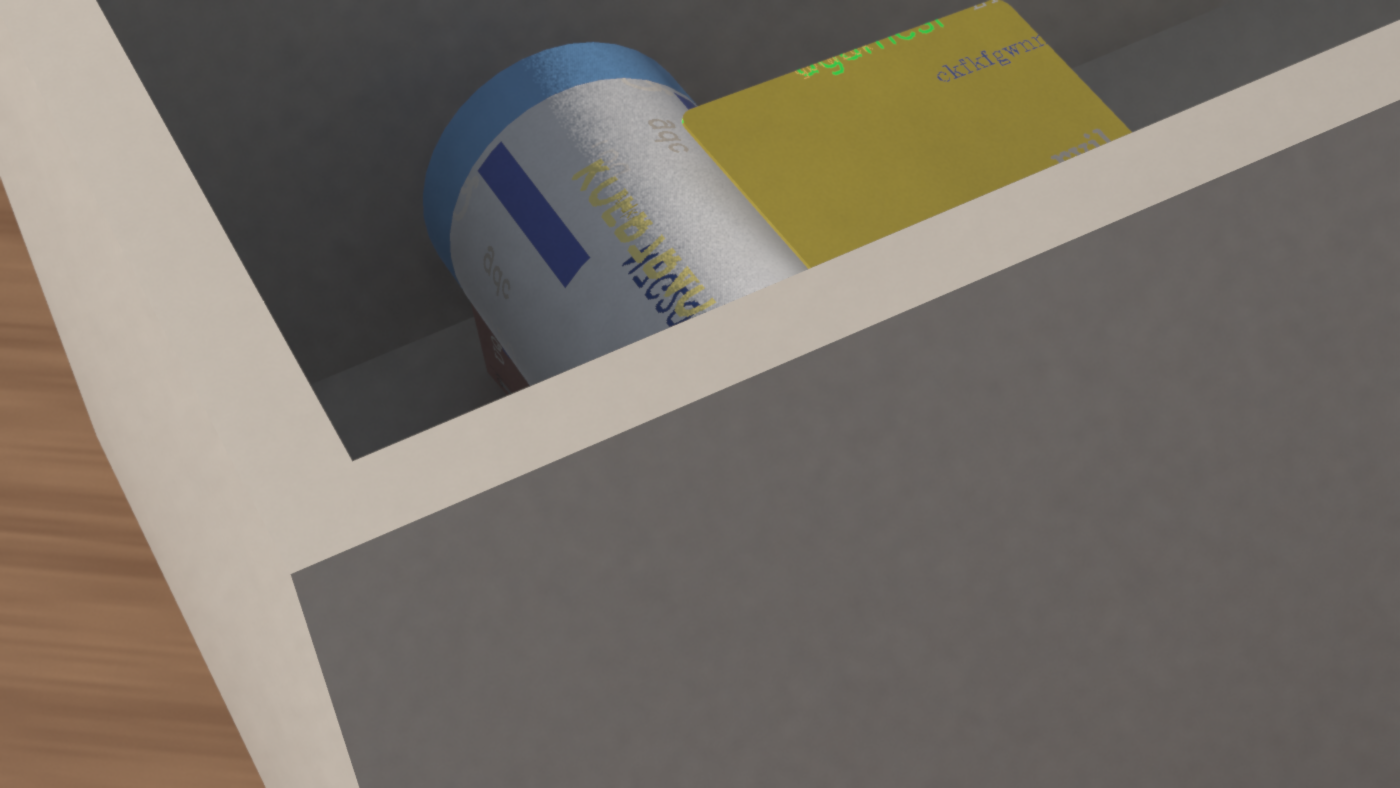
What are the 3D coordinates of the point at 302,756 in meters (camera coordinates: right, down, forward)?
(-0.064, 0.059, 0.539)

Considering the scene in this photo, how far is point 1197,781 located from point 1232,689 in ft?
0.070

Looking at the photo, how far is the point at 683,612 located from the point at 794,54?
0.309 meters

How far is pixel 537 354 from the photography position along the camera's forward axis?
0.637 m

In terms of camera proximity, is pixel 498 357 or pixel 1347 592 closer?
pixel 1347 592

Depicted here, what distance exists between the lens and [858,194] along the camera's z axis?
24.76 inches

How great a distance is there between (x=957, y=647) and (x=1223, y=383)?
56 mm

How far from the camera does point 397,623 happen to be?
0.438 metres

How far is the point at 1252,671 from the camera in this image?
1.757 ft

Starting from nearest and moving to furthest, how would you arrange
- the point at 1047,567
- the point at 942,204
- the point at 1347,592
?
1. the point at 1047,567
2. the point at 1347,592
3. the point at 942,204

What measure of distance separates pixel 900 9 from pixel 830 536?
1.021 ft

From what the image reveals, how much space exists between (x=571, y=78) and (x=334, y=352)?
116mm

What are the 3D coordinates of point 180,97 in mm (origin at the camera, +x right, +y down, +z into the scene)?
(-107, -61, 683)

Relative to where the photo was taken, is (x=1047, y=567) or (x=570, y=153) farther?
(x=570, y=153)

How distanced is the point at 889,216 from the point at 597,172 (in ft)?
0.189

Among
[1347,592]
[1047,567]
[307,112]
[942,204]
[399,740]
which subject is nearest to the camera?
[399,740]

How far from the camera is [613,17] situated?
0.721 m

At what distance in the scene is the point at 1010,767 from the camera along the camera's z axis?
0.523 metres

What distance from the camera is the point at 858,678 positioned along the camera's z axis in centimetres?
49.0

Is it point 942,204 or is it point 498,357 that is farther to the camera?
point 498,357

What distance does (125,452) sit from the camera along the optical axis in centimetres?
66.9

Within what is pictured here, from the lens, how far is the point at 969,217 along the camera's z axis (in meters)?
0.453

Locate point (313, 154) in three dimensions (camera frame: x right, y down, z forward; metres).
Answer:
(-0.082, -0.051, 0.709)
